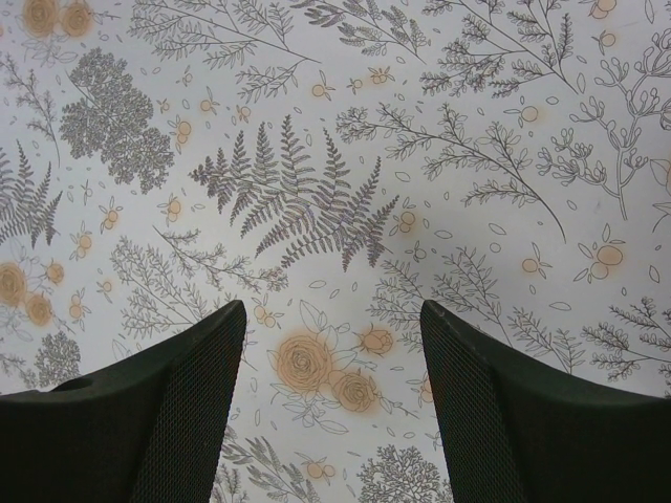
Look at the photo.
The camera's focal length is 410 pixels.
Nearer to camera: the surface at (242, 403), or the surface at (447, 267)?
=> the surface at (447, 267)
For my depth test, please say which of the surface at (604, 274) and the surface at (333, 372) is the farther object.
=> the surface at (333, 372)
How far into the scene is the surface at (297, 56), counting from the camera?
=> 11.1 inches
What depth does the camera see the surface at (473, 46) at?
=> 9.8 inches
